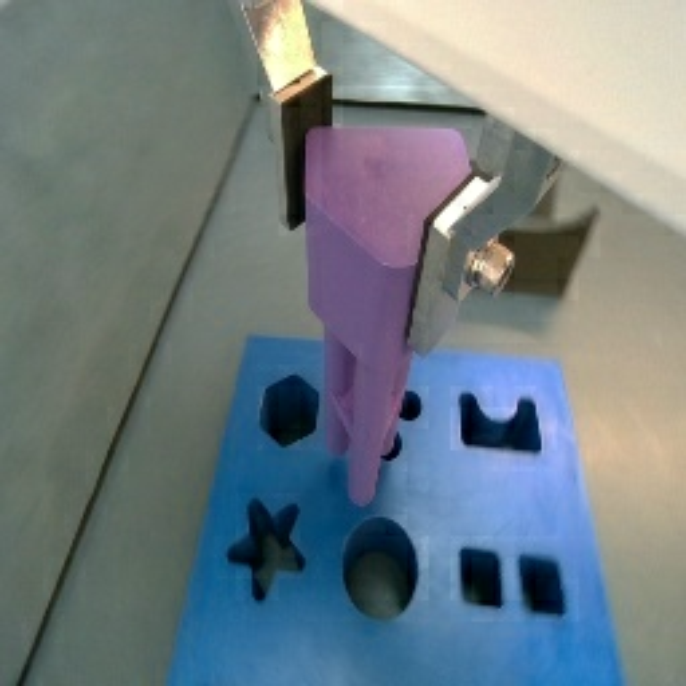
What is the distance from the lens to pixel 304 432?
326 mm

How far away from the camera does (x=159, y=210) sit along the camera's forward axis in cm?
39.1

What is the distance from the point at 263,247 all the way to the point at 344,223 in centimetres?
31.8

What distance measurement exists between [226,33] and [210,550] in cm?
46.2

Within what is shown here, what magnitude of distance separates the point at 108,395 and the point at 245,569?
0.171 metres

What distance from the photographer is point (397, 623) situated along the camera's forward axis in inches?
8.74

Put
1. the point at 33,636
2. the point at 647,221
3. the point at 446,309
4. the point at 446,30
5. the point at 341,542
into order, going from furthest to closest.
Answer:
the point at 647,221, the point at 33,636, the point at 341,542, the point at 446,309, the point at 446,30

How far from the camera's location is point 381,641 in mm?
218

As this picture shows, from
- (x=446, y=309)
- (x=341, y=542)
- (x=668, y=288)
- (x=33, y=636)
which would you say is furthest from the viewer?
(x=668, y=288)

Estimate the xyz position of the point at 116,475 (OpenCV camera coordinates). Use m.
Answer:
(-0.169, 0.075, 0.323)

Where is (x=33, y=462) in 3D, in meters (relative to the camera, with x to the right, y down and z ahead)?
(-0.195, 0.057, 0.269)

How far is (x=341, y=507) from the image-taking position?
0.252 meters

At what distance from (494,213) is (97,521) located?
31.9cm

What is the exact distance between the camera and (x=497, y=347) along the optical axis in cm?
36.2

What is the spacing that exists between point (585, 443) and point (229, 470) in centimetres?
26.3

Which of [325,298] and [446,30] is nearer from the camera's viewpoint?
[446,30]

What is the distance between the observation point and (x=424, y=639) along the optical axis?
0.715 ft

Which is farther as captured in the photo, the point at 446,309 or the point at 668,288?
the point at 668,288

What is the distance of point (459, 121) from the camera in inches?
20.62

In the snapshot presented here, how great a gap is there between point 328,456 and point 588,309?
0.268 meters

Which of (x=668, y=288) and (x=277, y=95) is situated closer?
(x=277, y=95)

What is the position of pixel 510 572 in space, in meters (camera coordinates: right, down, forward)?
(0.097, 0.094, 0.231)

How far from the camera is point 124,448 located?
0.333m
